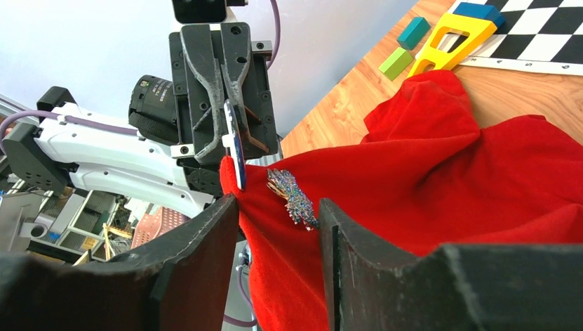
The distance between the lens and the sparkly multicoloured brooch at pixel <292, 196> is 0.16 m.
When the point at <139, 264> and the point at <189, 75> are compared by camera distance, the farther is the point at <189, 75>.
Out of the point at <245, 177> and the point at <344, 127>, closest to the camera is the point at <245, 177>.
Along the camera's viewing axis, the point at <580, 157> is 0.26 m out.
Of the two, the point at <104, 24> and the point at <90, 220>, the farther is the point at <90, 220>.
